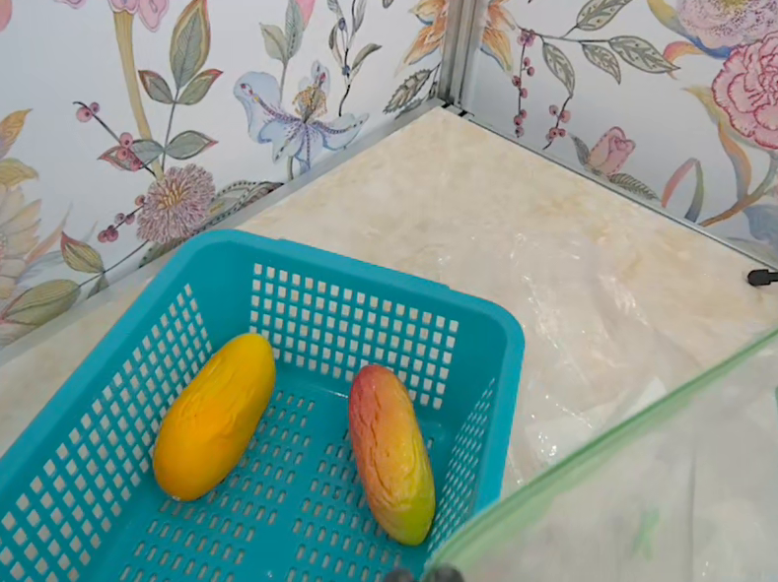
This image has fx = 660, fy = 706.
A puck slides from the mango at (207, 431) horizontally toward the right border of the image. Will it go over the image's central vertical line?
Answer: yes
Within the frame, could more equal-width items be lined up side by side to the right of the mango at (207, 431) than to its left?
Answer: yes
